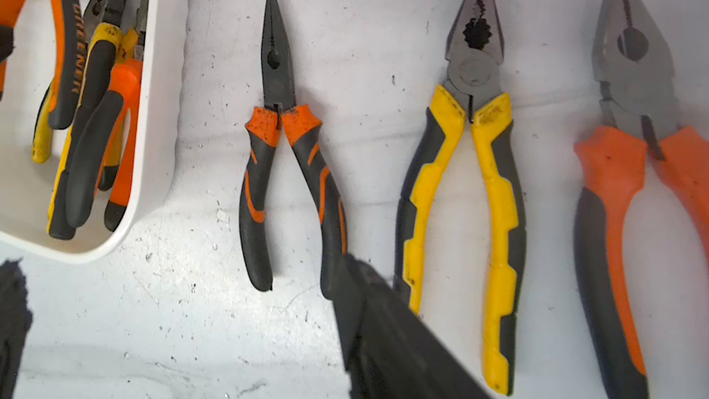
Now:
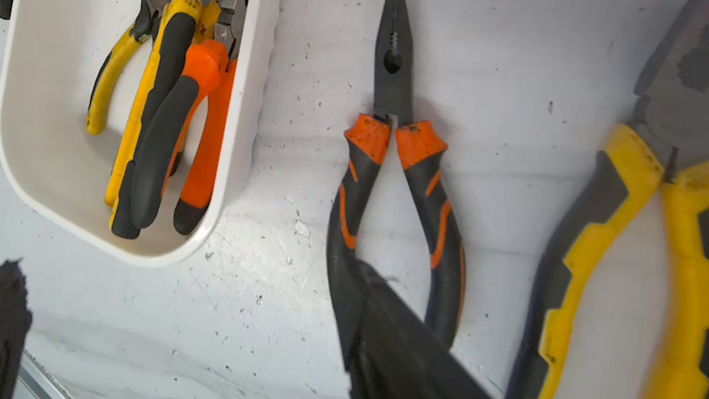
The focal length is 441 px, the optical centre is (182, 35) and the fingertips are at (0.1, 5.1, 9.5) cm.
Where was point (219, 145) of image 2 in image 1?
[134, 144]
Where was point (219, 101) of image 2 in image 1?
[136, 107]
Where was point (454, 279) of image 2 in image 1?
[336, 231]
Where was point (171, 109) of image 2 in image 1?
[99, 121]
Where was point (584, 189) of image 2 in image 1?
[421, 140]
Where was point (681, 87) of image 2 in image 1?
[468, 49]
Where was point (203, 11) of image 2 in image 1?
[122, 37]
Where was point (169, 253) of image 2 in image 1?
[101, 246]
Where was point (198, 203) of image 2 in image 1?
[122, 200]
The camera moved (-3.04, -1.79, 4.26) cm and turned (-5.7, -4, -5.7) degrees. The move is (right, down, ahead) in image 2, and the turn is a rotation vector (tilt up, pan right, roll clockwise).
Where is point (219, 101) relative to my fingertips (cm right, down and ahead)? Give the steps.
Match in image 1: (136, 107)
Lens distortion: small
Corrected for the turn = (136, 107) rotated by (5.7, 4, 5.7) degrees = (163, 59)
Parallax in x = 163 - 219 = -56 px
Pixels from centre = 163 - 182 = -19 px
Depth = (focal length * move right - pixels from centre * move ahead) / parallax = (441 * (-3.04) - (-19) * 4.26) / (-56) = (-1340.64 - (-80.94)) / (-56) = -1259.7 / (-56) = 22.5 cm
Right of the camera ~ 1.9 cm
Down from the camera ~ 3.1 cm
From the fingertips = (right, down, depth) - fingertips = (1.9, 3.1, 22.5) - (0.1, 5.1, 9.5) = (1.8, -2.0, 13.0) cm
Between the fingers? no
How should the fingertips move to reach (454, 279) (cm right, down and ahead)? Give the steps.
Match in image 1: (336, 231)
Lens distortion: small
Corrected for the turn = (336, 231) rotated by (5.7, 4, 5.7) degrees = (346, 200)
Parallax in x = 346 - 454 = -108 px
Pixels from centre = 346 - 182 = 164 px
Depth = (focal length * move right - pixels from centre * move ahead) / parallax = (441 * (-3.04) - 164 * 4.26) / (-108) = (-1340.64 - 698.64) / (-108) = -2039.28 / (-108) = 18.9 cm
Right of the camera ~ 11.7 cm
Down from the camera ~ 9.8 cm
From the fingertips = (right, down, depth) - fingertips = (11.7, 9.8, 18.9) - (0.1, 5.1, 9.5) = (11.6, 4.7, 9.4) cm
Between the fingers? no
